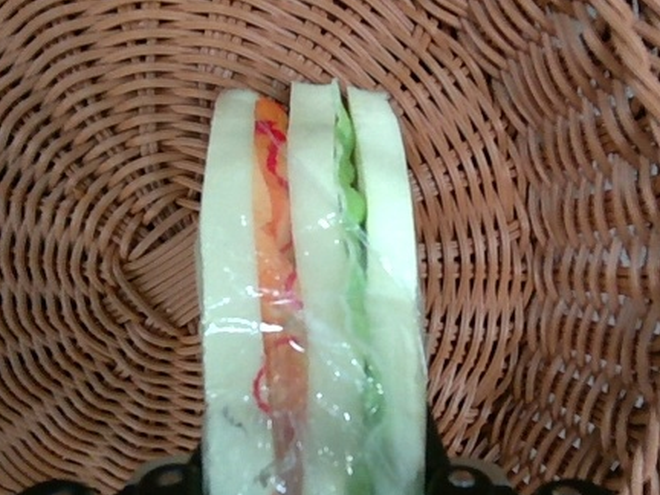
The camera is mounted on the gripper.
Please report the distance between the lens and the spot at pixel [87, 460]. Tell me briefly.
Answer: 8.2 inches, roughly.
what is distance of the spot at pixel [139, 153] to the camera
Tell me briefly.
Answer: Looks like 7.3 inches.
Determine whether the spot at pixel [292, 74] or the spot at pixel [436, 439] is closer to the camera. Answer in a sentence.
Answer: That's the spot at pixel [436, 439].
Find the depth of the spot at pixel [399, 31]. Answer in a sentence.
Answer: I'd say 6.7 inches.
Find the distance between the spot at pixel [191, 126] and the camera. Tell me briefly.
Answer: About 7.1 inches from the camera.
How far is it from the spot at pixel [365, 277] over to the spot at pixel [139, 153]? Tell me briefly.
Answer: About 3.8 inches, straight-line.
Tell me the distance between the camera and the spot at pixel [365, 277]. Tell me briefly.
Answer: Maybe 4.8 inches.
